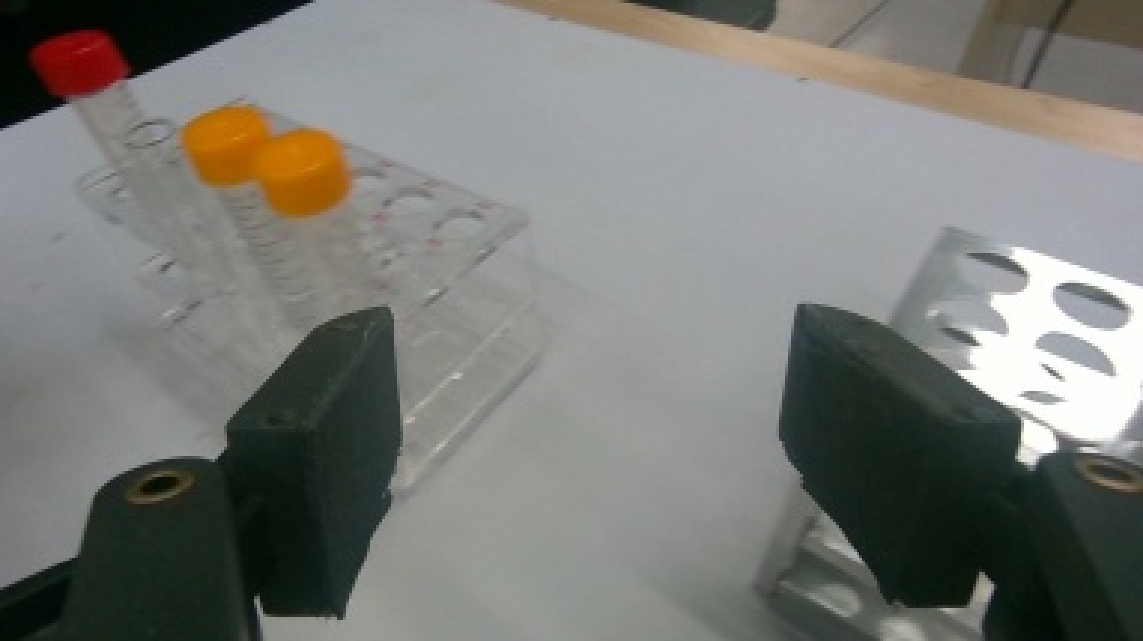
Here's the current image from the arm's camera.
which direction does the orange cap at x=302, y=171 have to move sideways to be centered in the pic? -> right
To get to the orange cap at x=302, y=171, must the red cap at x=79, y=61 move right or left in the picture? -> right
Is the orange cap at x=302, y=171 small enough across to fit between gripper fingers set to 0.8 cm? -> Nope.
